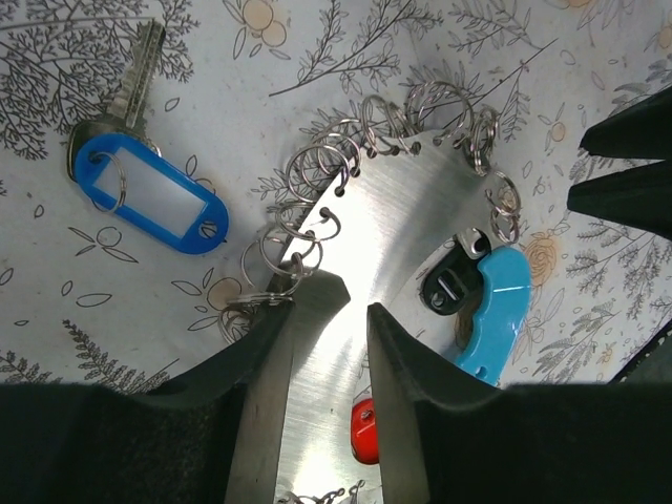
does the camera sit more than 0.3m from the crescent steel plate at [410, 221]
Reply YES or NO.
NO
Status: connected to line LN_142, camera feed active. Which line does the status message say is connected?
Line LN_142
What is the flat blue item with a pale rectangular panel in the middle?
It is a key tag.
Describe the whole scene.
A curved metal plate with small rings threaded through holes along its edge lies on a cloth printed with plants. A key with a blue tag is on the left, and a light blue object and a red object are near the plate. Dark gripper fingers reach in from the bottom and the right.
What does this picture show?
It shows dark gripper fingers over a metal plate edged with rings, with a key and some colourful items on a plant-patterned surface.
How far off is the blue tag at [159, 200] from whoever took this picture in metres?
0.129
